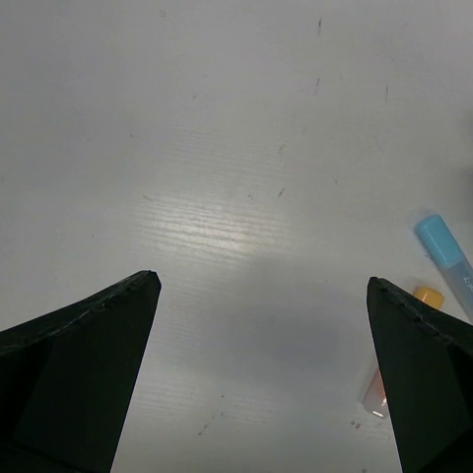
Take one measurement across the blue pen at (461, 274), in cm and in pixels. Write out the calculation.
Real span ≈ 2.4 cm
Endpoints: (448, 283), (472, 268)
Span in pixels = √((472 - 448)² + (283 - 268)²) = 28 px
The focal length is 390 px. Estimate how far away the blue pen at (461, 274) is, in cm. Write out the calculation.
Distance from the camera = focal length · real span / span in pixels = 390 · 2.4 / 28 = 33.4 cm
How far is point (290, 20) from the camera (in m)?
0.35
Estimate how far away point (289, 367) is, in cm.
33.4
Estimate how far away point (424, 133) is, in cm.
35.0
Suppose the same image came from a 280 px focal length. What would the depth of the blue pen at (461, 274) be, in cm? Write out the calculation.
Distance from the camera = focal length · real span / span in pixels = 280 · 2.4 / 28 = 24.0 cm
